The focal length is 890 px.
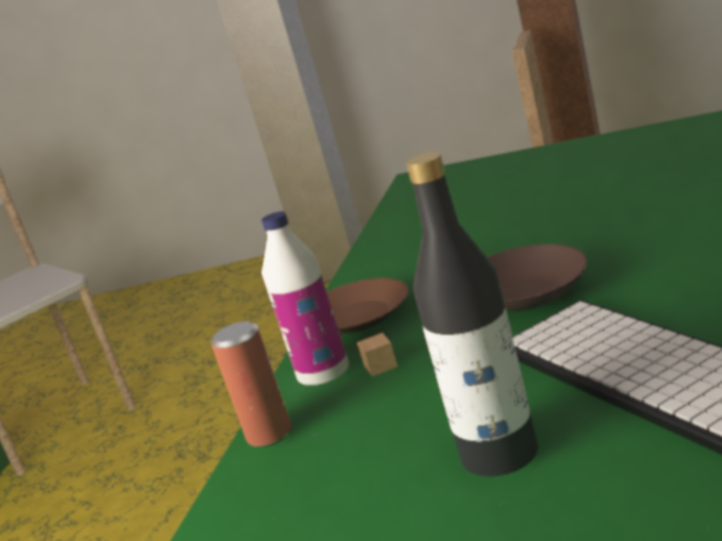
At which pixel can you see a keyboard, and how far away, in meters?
(688, 384), 0.848 meters

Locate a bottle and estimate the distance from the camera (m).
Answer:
[468,334], 0.772 m

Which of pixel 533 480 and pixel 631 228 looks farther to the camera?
pixel 631 228

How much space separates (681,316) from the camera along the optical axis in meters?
1.003

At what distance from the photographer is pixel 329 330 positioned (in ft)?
3.534

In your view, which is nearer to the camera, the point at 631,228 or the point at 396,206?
the point at 631,228

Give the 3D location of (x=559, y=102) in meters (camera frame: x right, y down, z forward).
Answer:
(0.618, -0.522, 2.755)

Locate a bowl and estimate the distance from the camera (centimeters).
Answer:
(537, 273), 119.6 centimeters

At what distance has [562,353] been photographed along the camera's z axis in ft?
3.162

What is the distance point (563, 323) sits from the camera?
1.026 metres

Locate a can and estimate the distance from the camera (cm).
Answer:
[251,384], 95.4 cm

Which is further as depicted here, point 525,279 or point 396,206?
point 396,206

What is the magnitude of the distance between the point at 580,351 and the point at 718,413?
18.8 cm

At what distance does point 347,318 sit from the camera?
1.240m

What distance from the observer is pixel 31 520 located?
2370mm

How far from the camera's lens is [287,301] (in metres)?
1.051

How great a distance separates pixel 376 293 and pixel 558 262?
0.263 m

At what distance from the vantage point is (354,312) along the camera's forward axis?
4.106 ft

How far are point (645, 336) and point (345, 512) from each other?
373 millimetres

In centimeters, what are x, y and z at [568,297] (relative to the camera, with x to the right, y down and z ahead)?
(26.2, 3.4, 112.4)

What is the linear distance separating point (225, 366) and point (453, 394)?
270 millimetres
